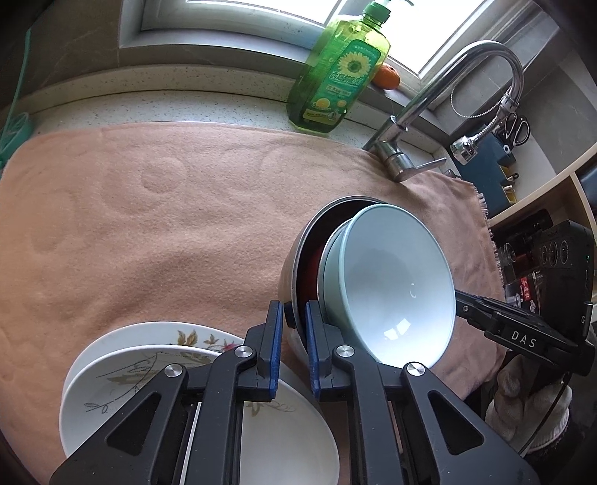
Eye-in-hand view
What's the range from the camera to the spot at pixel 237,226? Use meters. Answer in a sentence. The depth of the spot at pixel 237,226 is 0.195 m.
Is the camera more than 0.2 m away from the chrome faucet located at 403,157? yes
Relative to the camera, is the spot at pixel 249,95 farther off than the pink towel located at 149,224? yes
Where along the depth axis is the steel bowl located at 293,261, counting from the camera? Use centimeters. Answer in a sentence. The distance between the lens and the steel bowl located at 293,261 is 12.8 cm.
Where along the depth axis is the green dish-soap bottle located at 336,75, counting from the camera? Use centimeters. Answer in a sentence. From the lens, the green dish-soap bottle located at 336,75 is about 24.7 cm away.
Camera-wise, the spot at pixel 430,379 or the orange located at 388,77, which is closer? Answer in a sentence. Of the spot at pixel 430,379 and the orange located at 388,77, the shallower in depth is the spot at pixel 430,379.
